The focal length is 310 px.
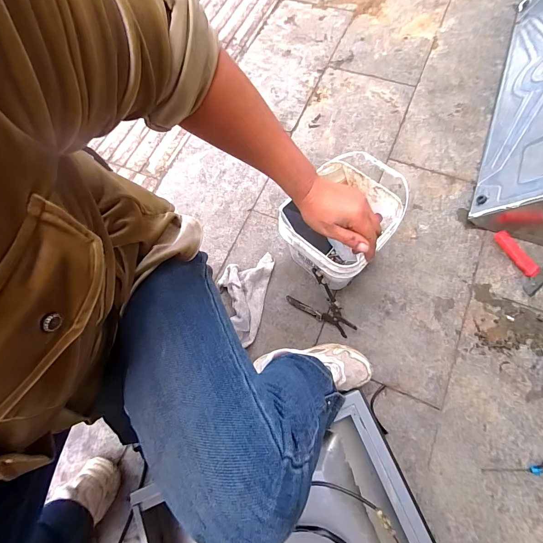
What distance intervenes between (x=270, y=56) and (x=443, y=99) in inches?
23.58

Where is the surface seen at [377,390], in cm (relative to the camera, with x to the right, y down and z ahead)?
(24.3, 27.2, 69.9)

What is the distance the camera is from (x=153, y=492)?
599 millimetres

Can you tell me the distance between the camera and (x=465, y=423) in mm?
670

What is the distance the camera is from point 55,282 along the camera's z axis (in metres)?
0.162

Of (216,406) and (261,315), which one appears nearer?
(216,406)

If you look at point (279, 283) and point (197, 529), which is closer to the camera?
point (197, 529)

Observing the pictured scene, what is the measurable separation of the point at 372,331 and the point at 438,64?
94.5 centimetres

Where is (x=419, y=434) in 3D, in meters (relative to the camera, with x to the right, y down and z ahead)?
(0.325, 0.357, 0.667)

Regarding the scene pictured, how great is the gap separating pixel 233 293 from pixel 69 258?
56.7 cm

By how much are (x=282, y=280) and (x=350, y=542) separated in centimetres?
53.8

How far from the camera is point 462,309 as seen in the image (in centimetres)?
74.3

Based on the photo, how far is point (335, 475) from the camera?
1.964ft

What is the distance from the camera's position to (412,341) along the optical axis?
727 mm

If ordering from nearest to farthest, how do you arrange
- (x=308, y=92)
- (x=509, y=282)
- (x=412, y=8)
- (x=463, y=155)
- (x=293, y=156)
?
(x=293, y=156) → (x=509, y=282) → (x=463, y=155) → (x=308, y=92) → (x=412, y=8)

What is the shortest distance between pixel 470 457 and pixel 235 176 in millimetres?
905

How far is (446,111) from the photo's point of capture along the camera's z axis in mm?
944

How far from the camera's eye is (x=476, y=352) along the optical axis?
0.710m

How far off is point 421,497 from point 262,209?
2.506 ft

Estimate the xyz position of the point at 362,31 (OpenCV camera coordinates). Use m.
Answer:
(0.327, -0.859, 1.082)

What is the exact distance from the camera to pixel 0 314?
0.480 ft

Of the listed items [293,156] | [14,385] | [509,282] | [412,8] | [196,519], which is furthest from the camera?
[412,8]

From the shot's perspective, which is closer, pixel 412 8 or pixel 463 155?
pixel 463 155
